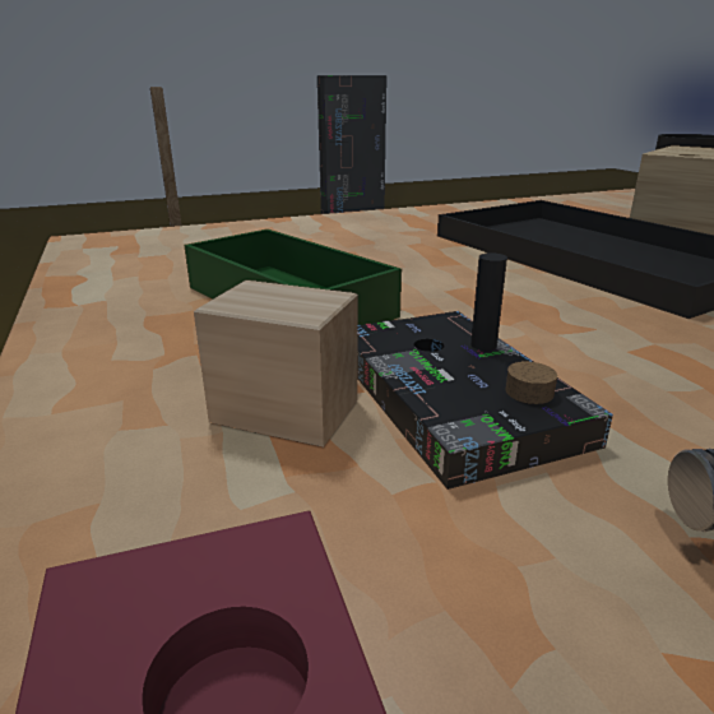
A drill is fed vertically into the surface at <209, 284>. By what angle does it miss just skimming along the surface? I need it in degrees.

~0°

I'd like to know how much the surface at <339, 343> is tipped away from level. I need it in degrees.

~90°

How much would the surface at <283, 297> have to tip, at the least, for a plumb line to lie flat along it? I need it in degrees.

~90°

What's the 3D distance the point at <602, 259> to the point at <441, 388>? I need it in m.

~0.23 meters

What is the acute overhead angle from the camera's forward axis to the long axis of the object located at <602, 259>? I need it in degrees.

~31°

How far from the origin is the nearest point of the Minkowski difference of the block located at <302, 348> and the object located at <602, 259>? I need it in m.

~0.24 meters

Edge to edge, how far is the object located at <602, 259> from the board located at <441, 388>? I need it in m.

~0.15 meters

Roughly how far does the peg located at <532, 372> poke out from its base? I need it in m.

~0.01 meters

